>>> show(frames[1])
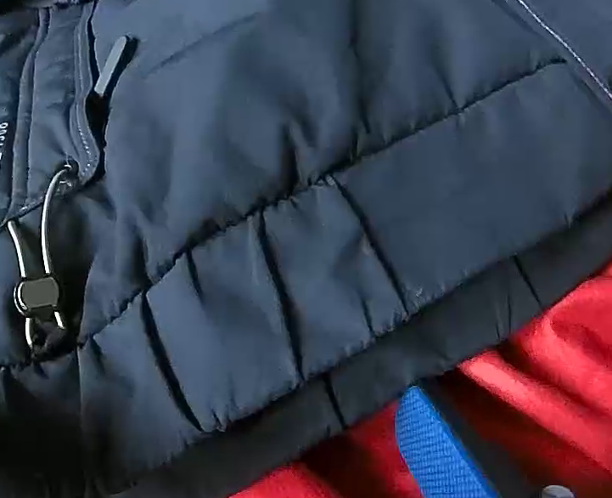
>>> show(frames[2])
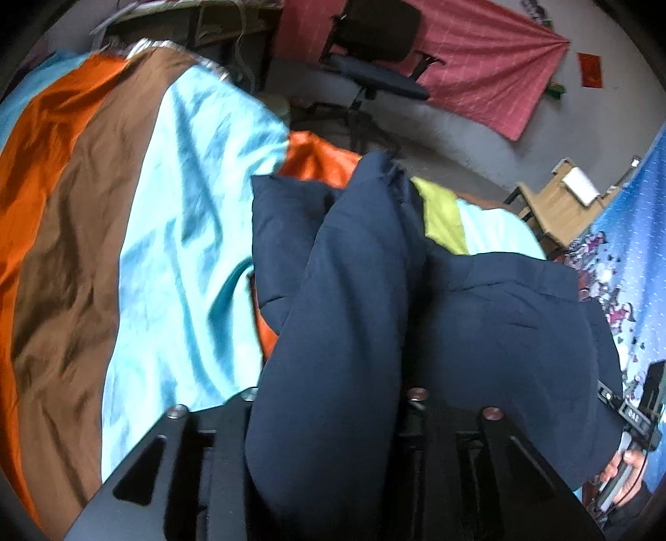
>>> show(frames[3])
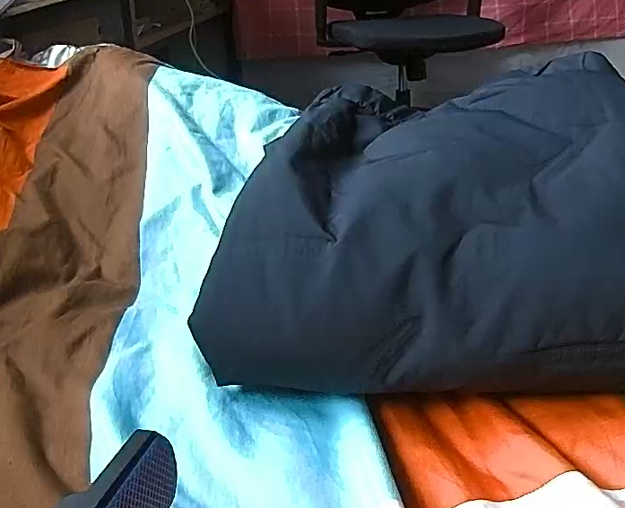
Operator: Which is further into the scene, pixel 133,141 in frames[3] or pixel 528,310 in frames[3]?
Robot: Probably pixel 133,141 in frames[3].
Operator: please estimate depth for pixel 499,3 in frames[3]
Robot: Somewhere near 181.1 centimetres.
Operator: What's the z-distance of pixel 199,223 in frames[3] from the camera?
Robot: Around 49.7 centimetres.
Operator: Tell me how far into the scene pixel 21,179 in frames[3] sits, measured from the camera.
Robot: The camera is 57.8 centimetres from pixel 21,179 in frames[3].
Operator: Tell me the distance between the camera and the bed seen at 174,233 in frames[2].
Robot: Approximately 21.3 centimetres.
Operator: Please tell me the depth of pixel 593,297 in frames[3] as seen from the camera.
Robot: Maybe 24.6 centimetres.
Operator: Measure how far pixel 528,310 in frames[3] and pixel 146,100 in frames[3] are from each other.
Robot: Around 54.5 centimetres.
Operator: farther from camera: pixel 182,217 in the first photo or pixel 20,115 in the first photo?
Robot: I think pixel 20,115 in the first photo.
